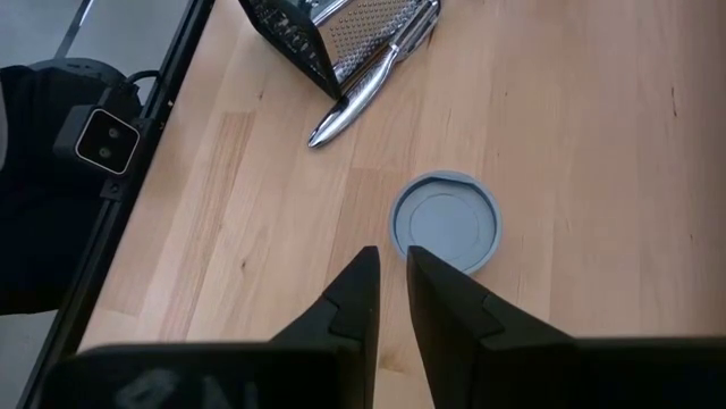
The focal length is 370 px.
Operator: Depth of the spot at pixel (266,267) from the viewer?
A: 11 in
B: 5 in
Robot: A
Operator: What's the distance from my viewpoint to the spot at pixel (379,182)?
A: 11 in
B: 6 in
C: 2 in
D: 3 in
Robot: A
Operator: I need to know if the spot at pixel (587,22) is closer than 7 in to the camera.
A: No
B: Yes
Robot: A
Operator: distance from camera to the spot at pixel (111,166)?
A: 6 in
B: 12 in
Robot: B
